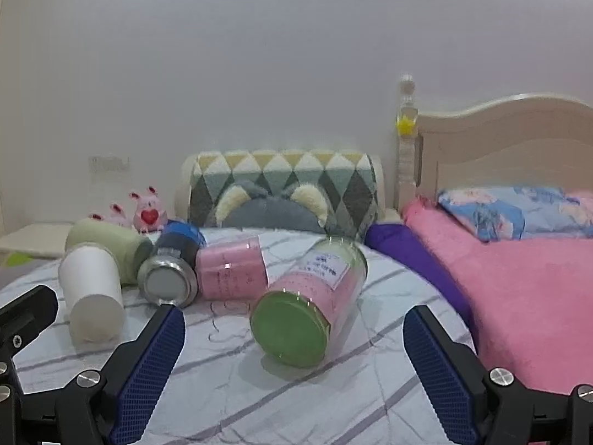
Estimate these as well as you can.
[request] If this photo were printed across a two-page spread, which page would the cream wooden headboard at [556, 141] be on, right or left?
[reply] right
[request] If you swept your gaze across the photo from one side edge to the other, which edge, right or left, should you start from to reach the cream wooden headboard at [556, 141] as late as possible?
[reply] left
[request] Was the camera aimed too far left to have the blue floral pillow at [492, 213] centred?
[reply] yes
